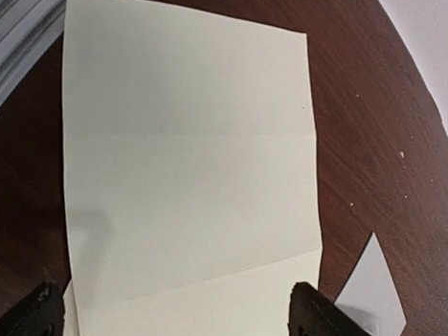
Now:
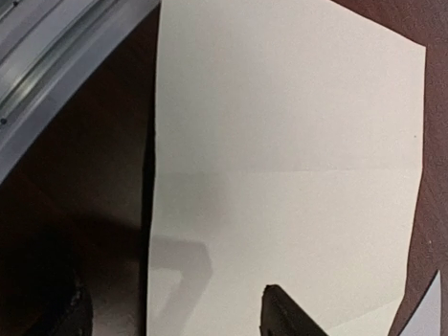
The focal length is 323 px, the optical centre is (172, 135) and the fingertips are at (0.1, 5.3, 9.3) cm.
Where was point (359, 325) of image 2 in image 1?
[276, 271]
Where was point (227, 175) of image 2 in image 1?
[129, 140]
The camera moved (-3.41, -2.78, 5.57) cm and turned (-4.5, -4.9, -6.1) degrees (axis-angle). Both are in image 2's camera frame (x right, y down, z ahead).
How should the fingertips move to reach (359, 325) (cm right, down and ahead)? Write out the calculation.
Match in image 1: (276, 271)
Lens distortion: too large to triangulate
Depth by eye: about 16.3 cm
Right of the camera: about 12.3 cm
Down from the camera: about 12.6 cm
Offset = (right, down, depth) - fingertips = (12.3, 12.6, 16.3) - (0.1, 5.3, 9.3) = (12.2, 7.3, 7.0) cm
Is that point where the fingertips would close? no
